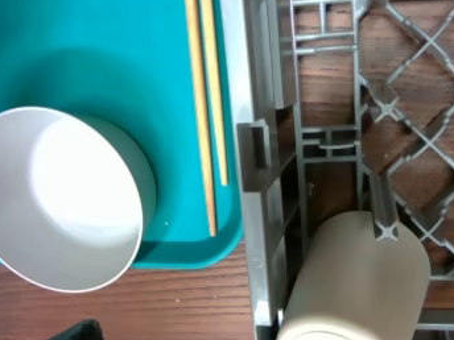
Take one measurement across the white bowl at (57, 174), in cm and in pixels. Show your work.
Actual size ~ 11.2 cm
Edge pixels: (37, 283), (74, 117)
Size in the image = sqrt((74 - 37)**2 + (283 - 117)**2) = 170 px
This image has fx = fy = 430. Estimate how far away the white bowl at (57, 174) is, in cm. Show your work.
Distance from the camera = focal length * actual size / size in the image = 430 * 11.2 / 170 = 28.3 cm
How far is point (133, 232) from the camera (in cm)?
30.4
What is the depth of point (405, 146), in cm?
26.6
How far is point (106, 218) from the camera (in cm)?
30.8
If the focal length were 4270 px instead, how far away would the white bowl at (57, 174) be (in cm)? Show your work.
Distance from the camera = focal length * actual size / size in the image = 4270 * 11.2 / 170 = 281.3 cm
